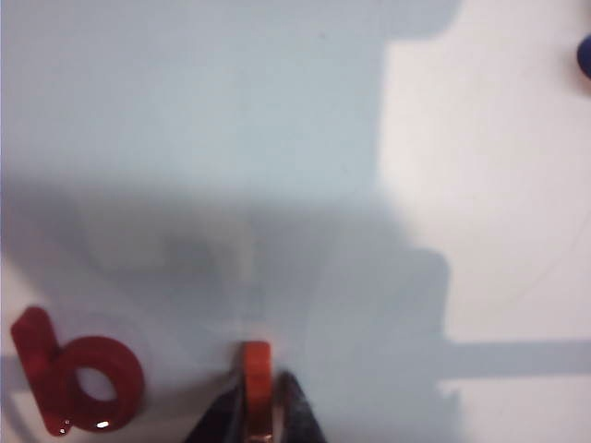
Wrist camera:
point <10, 347> observed depth = 9.0 cm
sensor-to-point <41, 267> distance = 8.3 cm
lens-to-point <174, 101> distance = 7.2 cm
straight-line distance point <41, 267> to point <10, 347> = 2.2 cm
distance from camera to point <426, 296> = 8.9 cm
sensor-to-point <299, 331> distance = 9.1 cm
camera range to point <424, 108> = 7.4 cm
